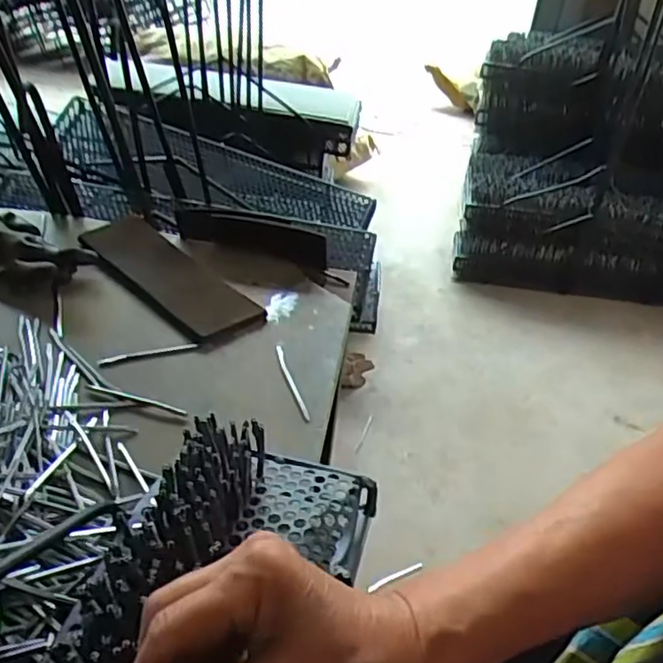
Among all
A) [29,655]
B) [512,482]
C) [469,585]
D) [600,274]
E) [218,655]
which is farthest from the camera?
[600,274]

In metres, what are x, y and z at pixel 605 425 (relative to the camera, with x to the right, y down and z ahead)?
(0.555, 0.191, 1.307)

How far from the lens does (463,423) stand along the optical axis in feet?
4.24

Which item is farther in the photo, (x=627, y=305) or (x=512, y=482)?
(x=627, y=305)

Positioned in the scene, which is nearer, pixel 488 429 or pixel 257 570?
pixel 257 570

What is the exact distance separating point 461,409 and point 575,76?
96.8 cm

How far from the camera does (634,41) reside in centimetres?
178.4

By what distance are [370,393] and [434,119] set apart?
1.54 meters

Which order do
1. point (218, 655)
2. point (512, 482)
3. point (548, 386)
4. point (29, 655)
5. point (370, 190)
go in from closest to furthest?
point (218, 655) < point (29, 655) < point (512, 482) < point (548, 386) < point (370, 190)

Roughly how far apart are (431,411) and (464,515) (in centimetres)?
23.5

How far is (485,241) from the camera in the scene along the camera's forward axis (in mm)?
1624

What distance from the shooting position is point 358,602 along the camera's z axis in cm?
27.4

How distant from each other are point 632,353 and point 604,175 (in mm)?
424

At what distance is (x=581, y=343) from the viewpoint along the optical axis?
151.8 centimetres

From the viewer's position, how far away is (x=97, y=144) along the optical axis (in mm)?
1133

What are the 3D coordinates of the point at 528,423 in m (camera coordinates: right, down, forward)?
(0.400, 0.186, 1.311)

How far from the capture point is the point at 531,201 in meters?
1.56

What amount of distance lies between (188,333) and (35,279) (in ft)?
0.61

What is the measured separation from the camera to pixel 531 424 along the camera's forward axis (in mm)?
1313

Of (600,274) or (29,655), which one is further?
(600,274)

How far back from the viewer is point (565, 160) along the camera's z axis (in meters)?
1.68

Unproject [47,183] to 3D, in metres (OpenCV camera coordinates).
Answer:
(-0.356, -0.186, 0.809)

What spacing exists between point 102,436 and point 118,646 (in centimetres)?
28.1
